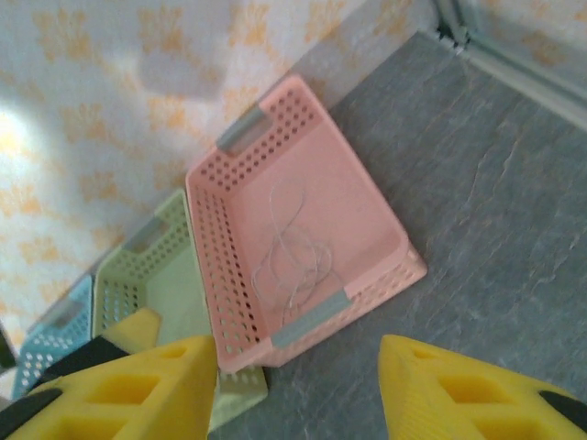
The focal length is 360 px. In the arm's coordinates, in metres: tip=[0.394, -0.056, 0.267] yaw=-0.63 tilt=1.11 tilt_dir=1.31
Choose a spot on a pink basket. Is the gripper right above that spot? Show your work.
Pink basket: at (211, 266)
Spot straight below the gripper: (495, 399)
Error right in the image ≈ -0.253 m
Error up in the image ≈ 0.146 m
Image right, in the arm's axes = (cos(yaw), sin(yaw)) = (cos(-0.63), sin(-0.63)) = (0.808, -0.589)
Image up, in the arm's axes = (-sin(yaw), cos(yaw)) = (0.589, 0.808)
Move = error right × image right + error up × image up = -0.253 × (0.808, -0.589) + 0.146 × (0.589, 0.808) = (-0.118, 0.267) m
Target = tip + move = (0.394, -0.056) + (-0.118, 0.267) = (0.276, 0.211) m
Distance to move = √((-0.118)² + 0.267²) = 0.292 m
Lined up (within 0.02 m)? 0.292 ≥ 0.02, so no
